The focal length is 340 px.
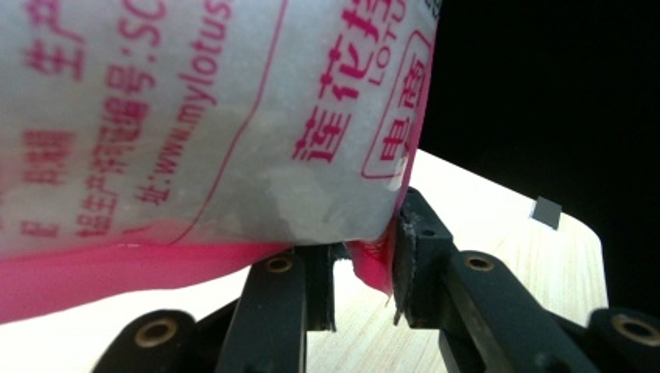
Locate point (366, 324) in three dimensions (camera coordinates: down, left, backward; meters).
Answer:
(0.070, -0.019, -0.173)

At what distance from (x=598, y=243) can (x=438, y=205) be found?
0.14 meters

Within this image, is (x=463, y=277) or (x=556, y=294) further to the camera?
(x=556, y=294)

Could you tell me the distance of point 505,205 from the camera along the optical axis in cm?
30.0

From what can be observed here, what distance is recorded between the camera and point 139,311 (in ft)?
0.51

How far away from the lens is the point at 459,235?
250mm

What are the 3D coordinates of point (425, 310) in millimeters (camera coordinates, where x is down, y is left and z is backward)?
(29, -23, -80)

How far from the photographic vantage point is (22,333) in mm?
137

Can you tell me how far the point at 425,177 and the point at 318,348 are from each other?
202 mm

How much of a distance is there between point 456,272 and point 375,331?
0.12 metres

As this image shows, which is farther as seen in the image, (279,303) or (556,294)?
(556,294)

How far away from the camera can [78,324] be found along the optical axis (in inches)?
5.66

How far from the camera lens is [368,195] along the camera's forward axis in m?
0.07

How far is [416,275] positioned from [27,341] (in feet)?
0.52

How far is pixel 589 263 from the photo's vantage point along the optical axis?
254mm

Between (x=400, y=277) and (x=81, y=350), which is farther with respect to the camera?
(x=81, y=350)

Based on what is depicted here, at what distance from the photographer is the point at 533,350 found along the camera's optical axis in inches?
1.95

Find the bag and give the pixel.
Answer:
(193, 140)
